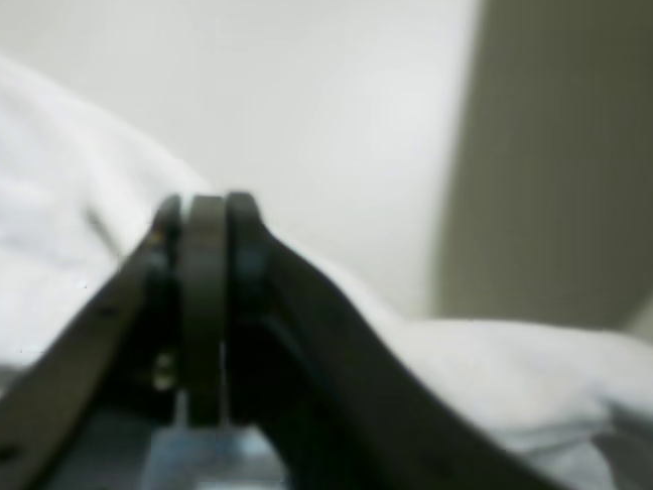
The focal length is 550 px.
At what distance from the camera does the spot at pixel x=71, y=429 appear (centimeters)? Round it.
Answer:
6
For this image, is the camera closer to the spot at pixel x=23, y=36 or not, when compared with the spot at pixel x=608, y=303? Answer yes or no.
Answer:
Yes.
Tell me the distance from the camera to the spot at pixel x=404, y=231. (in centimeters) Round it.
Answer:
22
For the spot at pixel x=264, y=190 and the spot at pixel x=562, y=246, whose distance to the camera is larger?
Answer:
spot at pixel x=562, y=246
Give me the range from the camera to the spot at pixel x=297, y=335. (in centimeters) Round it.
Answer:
8
